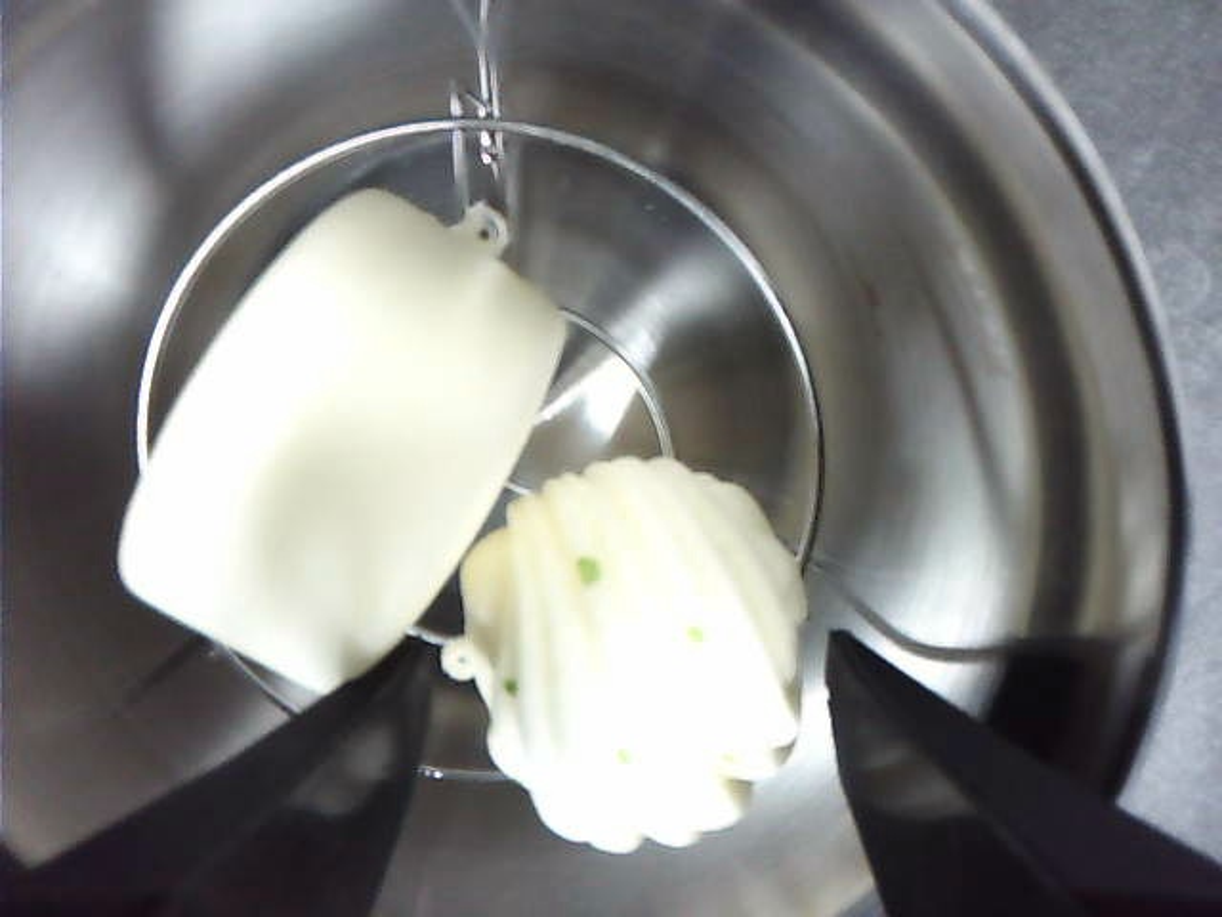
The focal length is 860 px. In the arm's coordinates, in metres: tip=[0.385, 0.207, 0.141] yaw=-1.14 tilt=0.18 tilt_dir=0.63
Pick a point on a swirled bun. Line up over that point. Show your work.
Swirled bun: at (642, 650)
Going straight down, the gripper lands at: (633, 663)
Offset right in the picture ≈ 0.001 m
Offset up in the picture ≈ 0.005 m
Picture right, in the arm's axes = (cos(yaw), sin(yaw)) = (cos(-1.14), sin(-1.14)) = (0.418, -0.909)
Picture up, in the arm's axes = (-sin(yaw), cos(yaw)) = (0.909, 0.418)
Move = offset right * picture right + offset up * picture up = 0.001 * (0.418, -0.909) + 0.005 * (0.909, 0.418) = (0.005, 0.001) m
Goal = tip + move = (0.385, 0.207) + (0.005, 0.001) = (0.390, 0.208) m
Length of the move = sqrt(0.005^2 + 0.001^2) = 0.005 m
Lined up to begin with (within 0.02 m)? 0.005 < 0.02, so yes
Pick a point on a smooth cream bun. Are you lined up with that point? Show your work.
Smooth cream bun: at (335, 488)
Going straight down, the gripper lands at: (633, 663)
Offset right in the picture ≈ -0.034 m
Offset up in the picture ≈ 0.029 m
Picture right, in the arm's axes = (cos(yaw), sin(yaw)) = (cos(-1.14), sin(-1.14)) = (0.418, -0.909)
Picture up, in the arm's axes = (-sin(yaw), cos(yaw)) = (0.909, 0.418)
Move = offset right * picture right + offset up * picture up = -0.034 * (0.418, -0.909) + 0.029 * (0.909, 0.418) = (0.012, 0.043) m
Goal = tip + move = (0.385, 0.207) + (0.012, 0.043) = (0.397, 0.250) m
Length of the move = sqrt(0.012^2 + 0.043^2) = 0.045 m
Lined up (within 0.02 m)? 0.045 >= 0.02, so no
